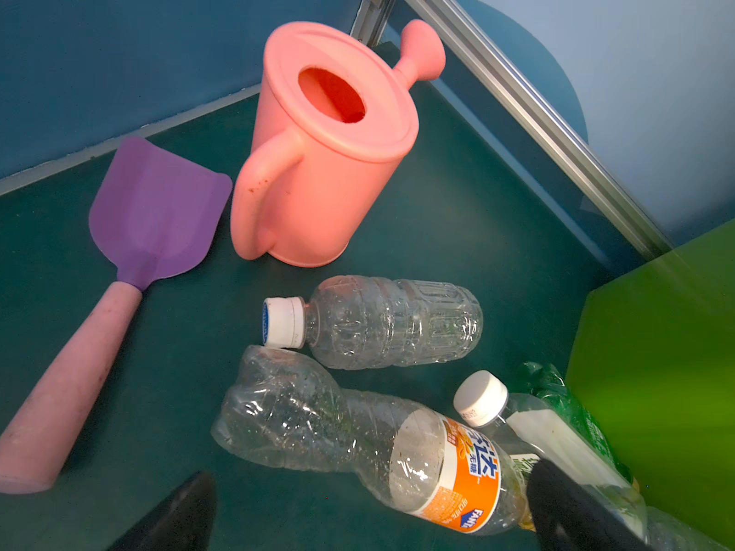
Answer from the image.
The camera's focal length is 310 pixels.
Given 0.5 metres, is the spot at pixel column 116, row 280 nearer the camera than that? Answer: yes
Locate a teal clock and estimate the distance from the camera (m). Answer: I can't answer that: there isn't a teal clock in the photo.
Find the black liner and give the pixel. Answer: I don't see the black liner anywhere in the frame.
